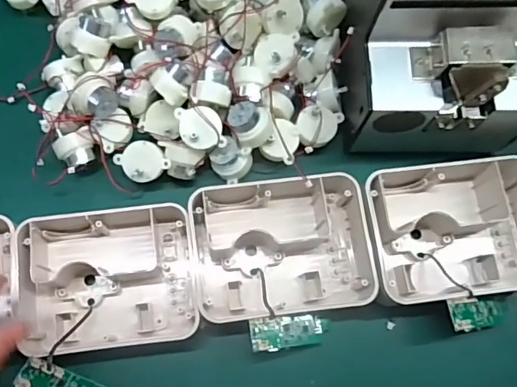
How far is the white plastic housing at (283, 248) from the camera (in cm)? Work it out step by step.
Edges: (197, 259), (370, 238)
Real span: about 13.1 cm
Span in pixels = sqrt((370 - 197)^2 + (259 - 238)^2) = 174 px
Focal length: about 500 px
Depth = focal length * real span / span in pixels = 500 * 13.1 / 174 = 37.6 cm
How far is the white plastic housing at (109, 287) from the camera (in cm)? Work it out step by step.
Edges: (17, 280), (197, 280)
Real span: about 13.4 cm
Span in pixels = 197 - 17 = 180 px
Depth = focal length * real span / span in pixels = 500 * 13.4 / 180 = 37.2 cm
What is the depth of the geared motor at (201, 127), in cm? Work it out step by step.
Edges: (178, 127), (223, 127)
Real span: about 3.4 cm
Span in pixels = 223 - 178 = 45 px
Depth = focal length * real span / span in pixels = 500 * 3.4 / 45 = 37.8 cm
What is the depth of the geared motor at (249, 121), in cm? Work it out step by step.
Edges: (249, 100), (249, 149)
Real span: about 3.7 cm
Span in pixels = 149 - 100 = 49 px
Depth = focal length * real span / span in pixels = 500 * 3.7 / 49 = 37.8 cm
